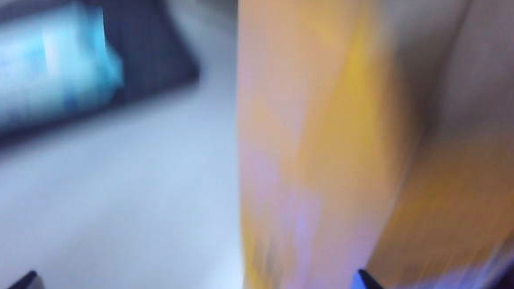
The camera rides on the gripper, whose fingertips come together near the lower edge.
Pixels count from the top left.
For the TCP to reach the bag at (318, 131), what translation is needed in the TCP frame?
I'd say 1.4 inches right, 0.4 inches up and 1.8 inches forward.
